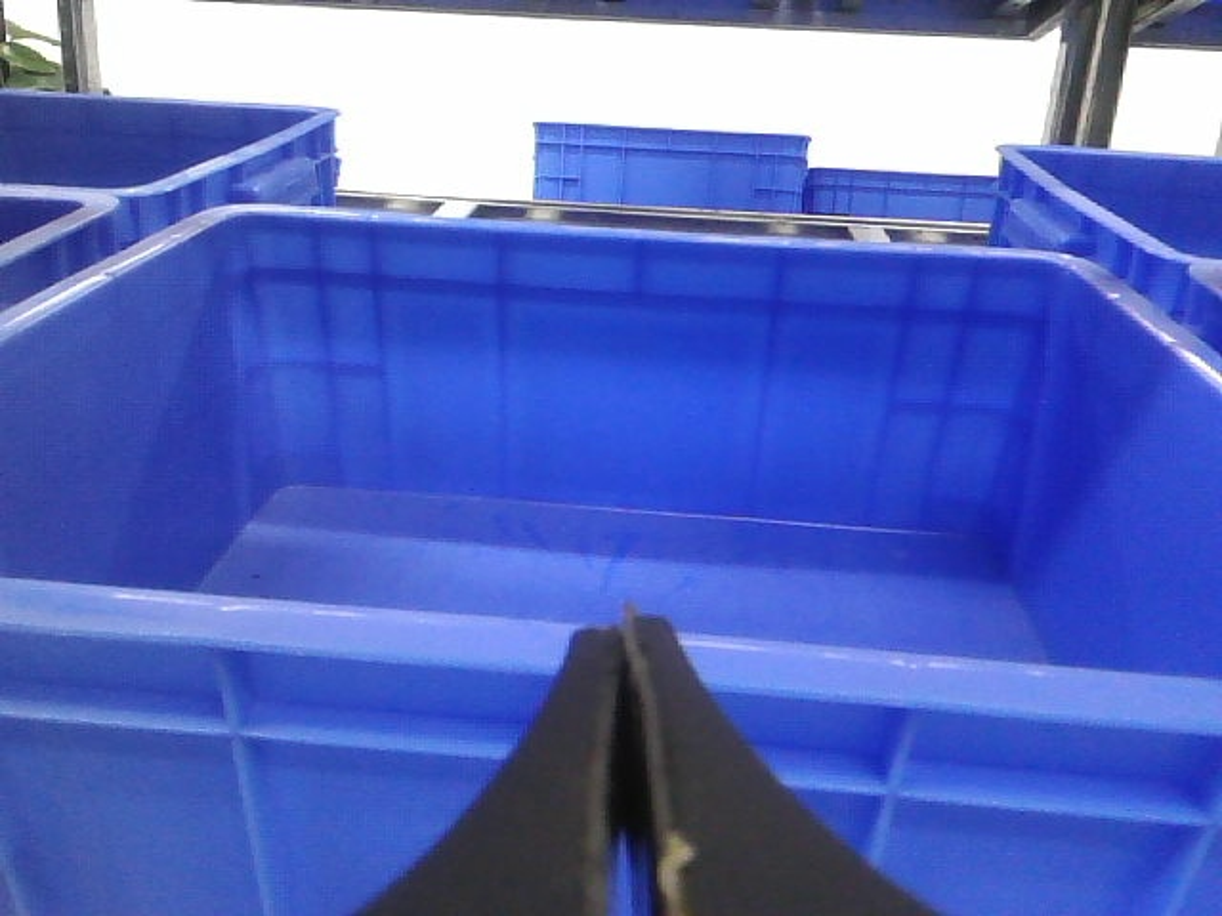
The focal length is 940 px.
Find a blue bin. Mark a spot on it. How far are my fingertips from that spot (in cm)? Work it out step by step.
Where the fingertips would meet: at (629, 693), depth ≈ 11.7 cm
Blue bin: at (592, 163), depth ≈ 147.5 cm
Forward = object depth − fingertip depth = 147.5 − 11.7 = 135.8 cm
Right of the fingertips ≈ -2.3 cm
Down from the fingertips ≈ -45.9 cm
Distance = √(forward² + right² + down²) = √(135.8² + (-2.3)² + (-45.9)²) = 143.4 cm
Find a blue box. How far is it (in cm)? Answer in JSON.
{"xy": [837, 191], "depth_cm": 173.6}
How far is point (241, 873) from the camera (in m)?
0.22
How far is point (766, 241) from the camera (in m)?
0.46
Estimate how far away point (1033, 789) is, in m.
0.19
